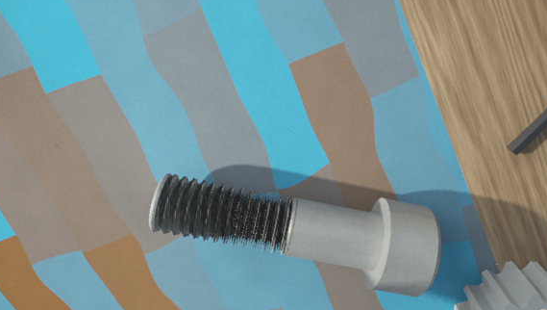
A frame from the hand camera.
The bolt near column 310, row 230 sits 5.0 in from the camera.
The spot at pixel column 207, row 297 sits 6.6 in from the camera.
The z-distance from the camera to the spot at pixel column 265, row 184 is 5.8 in.
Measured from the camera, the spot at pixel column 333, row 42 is 5.0 in away.
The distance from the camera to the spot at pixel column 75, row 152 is 5.9 in.
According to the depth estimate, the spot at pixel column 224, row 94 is 5.4 in from the camera.
